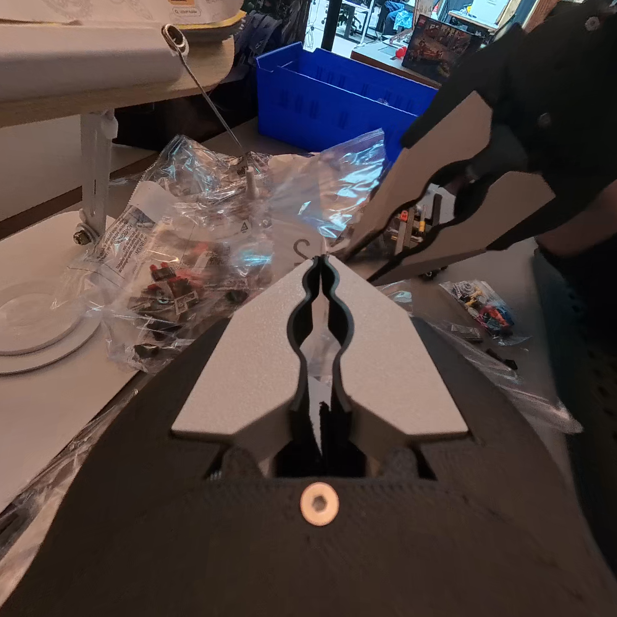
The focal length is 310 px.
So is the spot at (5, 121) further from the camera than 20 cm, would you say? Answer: no
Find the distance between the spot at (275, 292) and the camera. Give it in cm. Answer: 10.7 cm
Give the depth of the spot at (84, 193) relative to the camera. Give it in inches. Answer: 8.9 in
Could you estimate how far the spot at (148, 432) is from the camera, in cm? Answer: 6.7 cm
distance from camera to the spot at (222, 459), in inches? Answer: 2.4 in
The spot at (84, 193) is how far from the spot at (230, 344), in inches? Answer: 8.6 in
